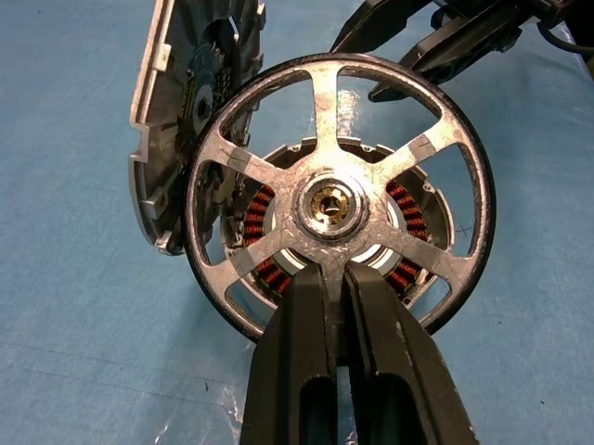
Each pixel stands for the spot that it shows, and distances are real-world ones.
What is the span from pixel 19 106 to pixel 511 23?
0.951ft

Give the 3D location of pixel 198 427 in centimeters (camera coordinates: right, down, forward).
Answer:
(-3.7, 7.4, 13.3)

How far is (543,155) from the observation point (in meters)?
0.218

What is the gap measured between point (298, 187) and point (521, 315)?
12.8cm

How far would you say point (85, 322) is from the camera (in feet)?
0.502

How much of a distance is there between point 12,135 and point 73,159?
49 mm

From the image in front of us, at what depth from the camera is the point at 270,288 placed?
12.7 centimetres

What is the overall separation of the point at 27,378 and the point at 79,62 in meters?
0.223

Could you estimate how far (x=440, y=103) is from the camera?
9.8 cm

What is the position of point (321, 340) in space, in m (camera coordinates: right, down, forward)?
(0.004, 0.021, 0.067)

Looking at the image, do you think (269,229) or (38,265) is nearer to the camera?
(269,229)

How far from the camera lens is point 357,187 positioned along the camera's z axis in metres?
0.095

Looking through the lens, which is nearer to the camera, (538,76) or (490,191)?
(490,191)

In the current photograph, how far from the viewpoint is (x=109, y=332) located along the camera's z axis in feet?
0.496

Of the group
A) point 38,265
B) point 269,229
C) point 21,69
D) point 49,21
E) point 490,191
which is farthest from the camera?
point 49,21

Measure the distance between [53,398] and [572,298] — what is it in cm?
22.4

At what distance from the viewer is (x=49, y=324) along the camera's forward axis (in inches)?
5.99

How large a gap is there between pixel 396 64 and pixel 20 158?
217 millimetres

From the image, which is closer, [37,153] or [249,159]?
[249,159]

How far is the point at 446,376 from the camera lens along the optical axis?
0.201 feet

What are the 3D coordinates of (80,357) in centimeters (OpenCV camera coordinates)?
(-8.8, 5.3, 14.5)

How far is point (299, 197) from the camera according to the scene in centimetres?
9.6

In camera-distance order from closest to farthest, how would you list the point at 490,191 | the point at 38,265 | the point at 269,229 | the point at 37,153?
the point at 490,191
the point at 269,229
the point at 38,265
the point at 37,153
